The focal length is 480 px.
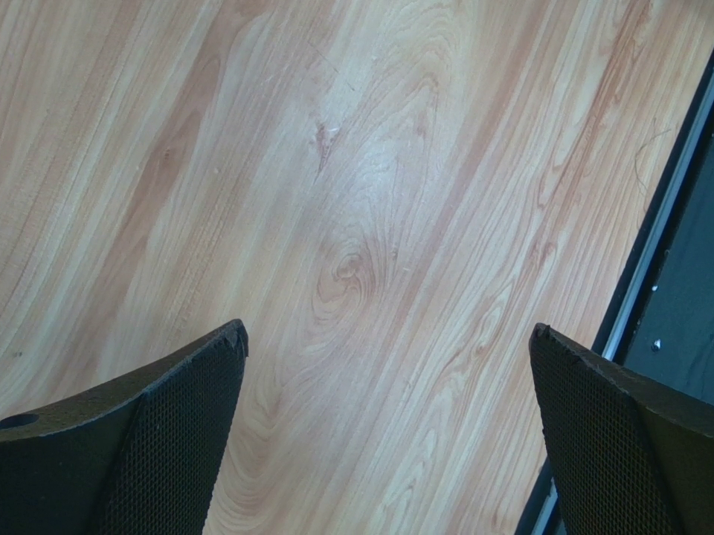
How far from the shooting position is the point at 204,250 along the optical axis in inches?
9.35

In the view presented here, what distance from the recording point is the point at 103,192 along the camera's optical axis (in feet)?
0.739

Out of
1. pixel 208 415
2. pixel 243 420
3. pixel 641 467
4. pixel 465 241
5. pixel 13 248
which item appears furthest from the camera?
pixel 465 241

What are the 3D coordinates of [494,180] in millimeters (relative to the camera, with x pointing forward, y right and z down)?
(271, 78, -50)

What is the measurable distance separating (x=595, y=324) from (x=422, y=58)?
19.2cm

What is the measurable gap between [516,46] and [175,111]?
0.186 meters

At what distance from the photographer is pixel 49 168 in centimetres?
22.0

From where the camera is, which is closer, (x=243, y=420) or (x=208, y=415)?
(x=208, y=415)

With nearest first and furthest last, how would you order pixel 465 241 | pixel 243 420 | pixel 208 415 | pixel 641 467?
pixel 641 467 → pixel 208 415 → pixel 243 420 → pixel 465 241

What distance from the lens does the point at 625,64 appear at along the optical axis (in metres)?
0.286

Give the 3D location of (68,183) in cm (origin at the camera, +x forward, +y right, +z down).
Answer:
(22.2, -12.7, -3.7)

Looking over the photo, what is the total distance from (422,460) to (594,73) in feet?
0.823

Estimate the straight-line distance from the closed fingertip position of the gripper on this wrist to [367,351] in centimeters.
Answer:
11.5

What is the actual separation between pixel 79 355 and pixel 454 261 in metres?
0.191

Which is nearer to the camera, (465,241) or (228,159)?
(228,159)

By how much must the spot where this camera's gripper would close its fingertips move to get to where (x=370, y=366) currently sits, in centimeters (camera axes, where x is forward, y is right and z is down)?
(11.3, -0.2, 3.4)

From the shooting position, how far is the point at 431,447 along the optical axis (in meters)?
0.275

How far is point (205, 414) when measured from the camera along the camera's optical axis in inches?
4.57

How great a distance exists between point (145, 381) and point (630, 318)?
29.8 centimetres

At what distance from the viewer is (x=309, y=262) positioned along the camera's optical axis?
250mm

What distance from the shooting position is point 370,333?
0.261m

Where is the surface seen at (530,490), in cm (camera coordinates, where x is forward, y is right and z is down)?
(29.4, 10.9, 14.0)

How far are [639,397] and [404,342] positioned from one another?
0.605ft

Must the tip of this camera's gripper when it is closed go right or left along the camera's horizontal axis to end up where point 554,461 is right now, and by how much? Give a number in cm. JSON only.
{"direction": "right", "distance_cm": 4.1}

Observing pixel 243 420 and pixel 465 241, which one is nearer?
pixel 243 420

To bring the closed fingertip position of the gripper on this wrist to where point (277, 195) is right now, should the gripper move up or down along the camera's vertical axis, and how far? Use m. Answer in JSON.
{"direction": "up", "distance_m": 0.056}

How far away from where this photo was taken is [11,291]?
22.0 centimetres
